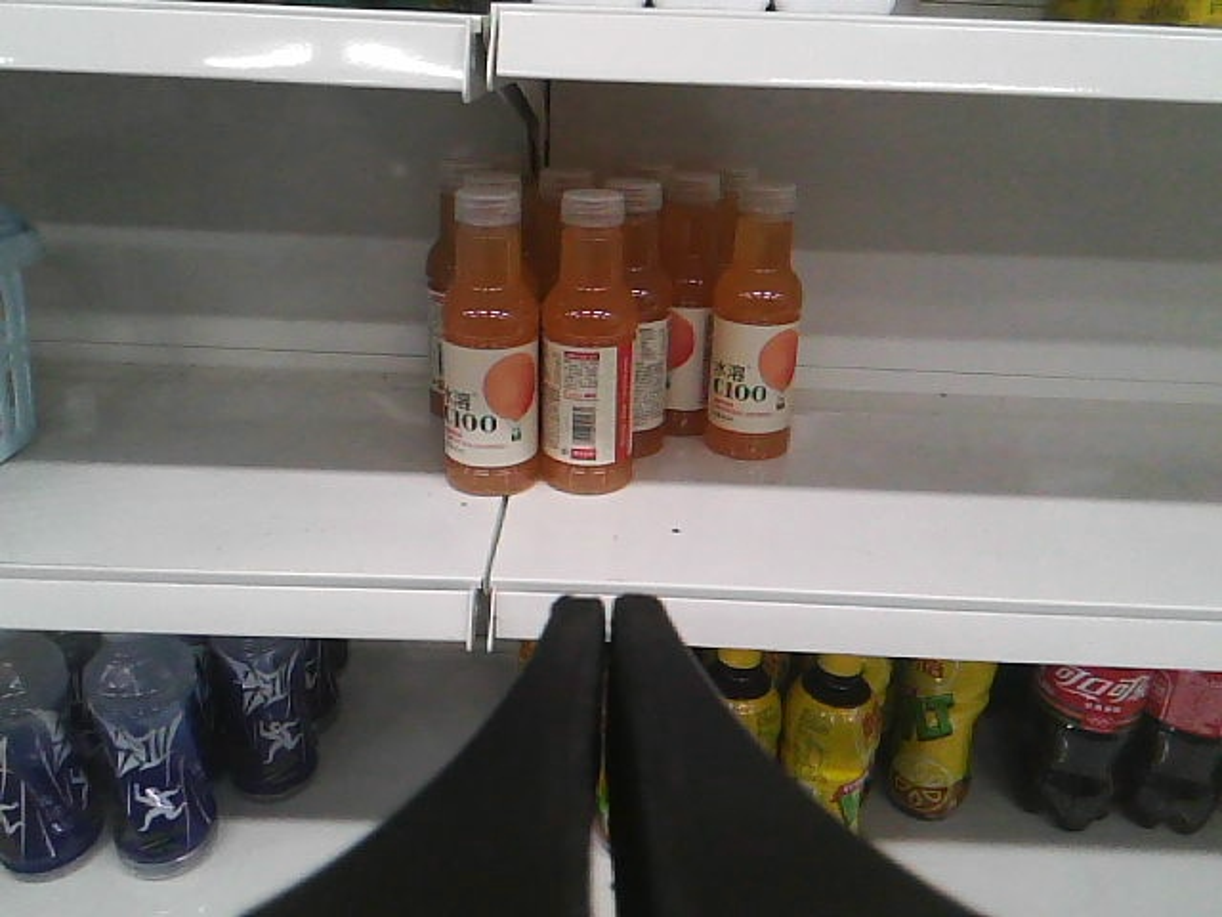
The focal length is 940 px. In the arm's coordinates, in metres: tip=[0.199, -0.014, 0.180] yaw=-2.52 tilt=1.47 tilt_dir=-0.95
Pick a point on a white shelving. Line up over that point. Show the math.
White shelving: pixel (73, 37)
Going straight down, the gripper lands: below the image
Offset right in the image: about -0.232 m
Offset up in the image: about 0.357 m
Image right, in the arm's axes = (cos(yaw), sin(yaw)) = (cos(-2.52), sin(-2.52)) = (-0.813, -0.582)
Image up, in the arm's axes = (-sin(yaw), cos(yaw)) = (0.582, -0.813)
Move = offset right * image right + offset up * image up = -0.232 * (-0.813, -0.582) + 0.357 * (0.582, -0.813) = (0.396, -0.155) m
New position = tip + move = (0.199, -0.014) + (0.396, -0.155) = (0.595, -0.169) m
Length of the move = sqrt(0.396^2 + (-0.155)^2) = 0.425 m
Lined up before the move (within 0.02 m)? 0.425 >= 0.02, so no
